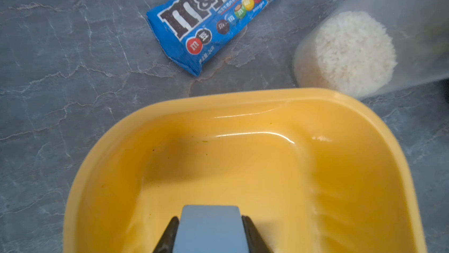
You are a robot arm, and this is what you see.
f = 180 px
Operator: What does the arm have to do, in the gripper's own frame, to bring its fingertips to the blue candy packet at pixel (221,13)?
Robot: 0.009 metres to the right, 0.094 metres up, 0.104 metres forward
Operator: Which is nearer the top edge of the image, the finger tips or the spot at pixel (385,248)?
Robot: the finger tips
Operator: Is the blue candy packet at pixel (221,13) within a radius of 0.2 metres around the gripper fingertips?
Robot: yes
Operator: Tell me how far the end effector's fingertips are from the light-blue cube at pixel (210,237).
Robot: 0.022 metres
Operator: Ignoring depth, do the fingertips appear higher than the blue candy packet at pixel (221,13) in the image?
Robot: no
